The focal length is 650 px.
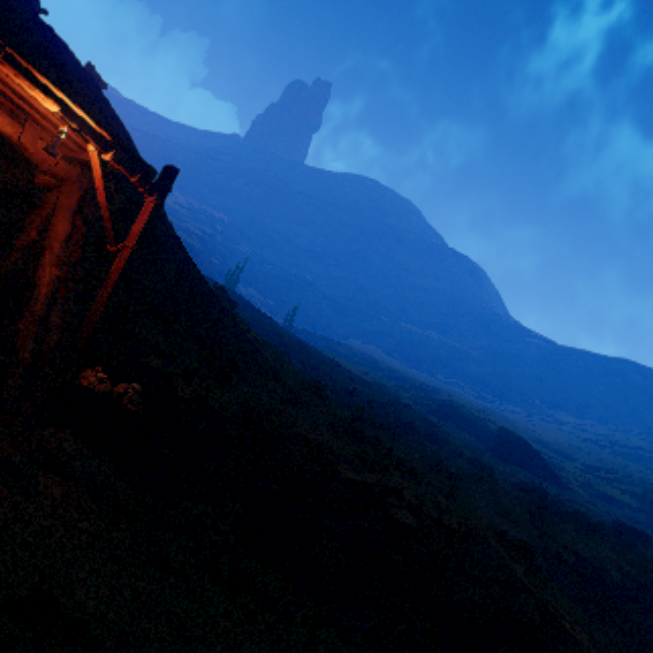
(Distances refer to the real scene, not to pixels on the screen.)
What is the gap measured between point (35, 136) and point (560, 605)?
12.3 m

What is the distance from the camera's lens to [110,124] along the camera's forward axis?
14.8 m

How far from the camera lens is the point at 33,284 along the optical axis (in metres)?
11.1

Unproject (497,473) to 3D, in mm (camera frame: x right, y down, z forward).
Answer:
(9454, 7888, 38109)

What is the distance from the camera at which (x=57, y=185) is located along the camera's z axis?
11956 mm

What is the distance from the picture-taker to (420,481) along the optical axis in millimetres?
16361

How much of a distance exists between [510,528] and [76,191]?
14.7 m

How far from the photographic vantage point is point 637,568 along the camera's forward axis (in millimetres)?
21735

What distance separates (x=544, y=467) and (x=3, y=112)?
5068cm

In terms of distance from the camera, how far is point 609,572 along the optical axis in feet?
66.7

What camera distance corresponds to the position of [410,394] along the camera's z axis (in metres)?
65.2

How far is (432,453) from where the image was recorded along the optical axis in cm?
3215

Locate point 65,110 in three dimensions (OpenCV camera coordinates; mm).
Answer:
(-3816, -3178, 8972)

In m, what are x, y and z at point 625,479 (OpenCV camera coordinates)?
(28.89, 14.28, 66.94)

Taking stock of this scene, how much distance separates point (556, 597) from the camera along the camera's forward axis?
42.5 ft
